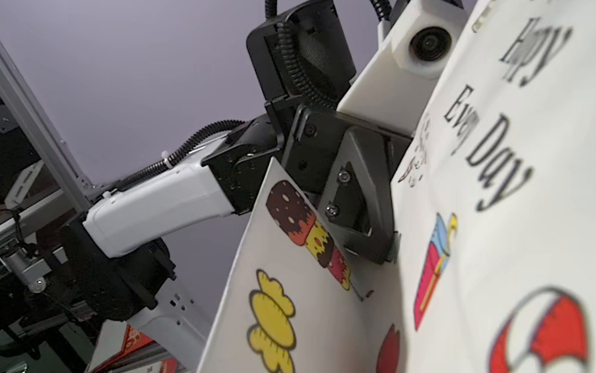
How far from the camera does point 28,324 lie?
133.9 cm

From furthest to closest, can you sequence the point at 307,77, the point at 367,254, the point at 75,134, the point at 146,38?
the point at 75,134 > the point at 146,38 > the point at 307,77 > the point at 367,254

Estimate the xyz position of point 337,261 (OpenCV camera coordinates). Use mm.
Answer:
(17, 29, 184)

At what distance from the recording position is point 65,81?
739 millimetres

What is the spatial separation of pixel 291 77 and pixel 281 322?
20.2 centimetres

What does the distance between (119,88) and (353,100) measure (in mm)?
608

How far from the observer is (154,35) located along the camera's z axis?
0.712 metres

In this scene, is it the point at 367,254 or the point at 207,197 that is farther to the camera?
the point at 207,197

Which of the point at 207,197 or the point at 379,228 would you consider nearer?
the point at 379,228

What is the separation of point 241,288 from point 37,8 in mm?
744

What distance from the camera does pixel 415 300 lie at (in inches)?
5.64

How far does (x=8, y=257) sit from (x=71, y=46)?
406 millimetres

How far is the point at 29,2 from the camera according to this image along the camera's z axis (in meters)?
0.695

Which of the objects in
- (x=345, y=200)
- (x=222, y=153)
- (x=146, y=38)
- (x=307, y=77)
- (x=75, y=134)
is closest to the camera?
(x=345, y=200)

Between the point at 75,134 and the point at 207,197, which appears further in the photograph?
the point at 75,134

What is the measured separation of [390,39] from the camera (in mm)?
221

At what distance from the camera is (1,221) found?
0.835 m

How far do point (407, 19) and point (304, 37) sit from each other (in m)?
0.098

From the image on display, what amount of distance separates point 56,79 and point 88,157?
0.130 m

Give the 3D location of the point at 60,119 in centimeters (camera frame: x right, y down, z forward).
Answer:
(-40.4, -10.4, 76.5)

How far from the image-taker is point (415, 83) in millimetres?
225

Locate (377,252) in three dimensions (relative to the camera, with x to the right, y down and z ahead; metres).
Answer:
(0.036, 0.028, 0.198)

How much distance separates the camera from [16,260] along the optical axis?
0.848m
